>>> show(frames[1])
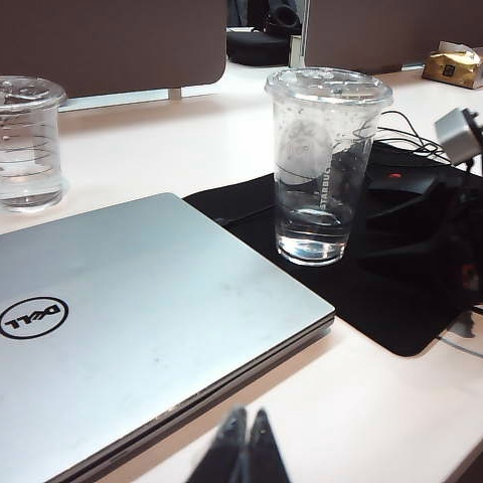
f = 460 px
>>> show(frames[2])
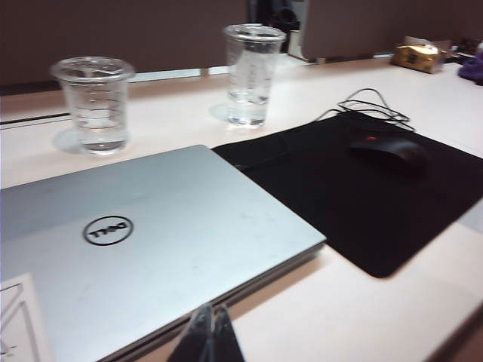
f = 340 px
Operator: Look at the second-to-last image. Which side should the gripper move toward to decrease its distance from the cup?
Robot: Right
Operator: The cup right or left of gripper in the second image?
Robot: Left
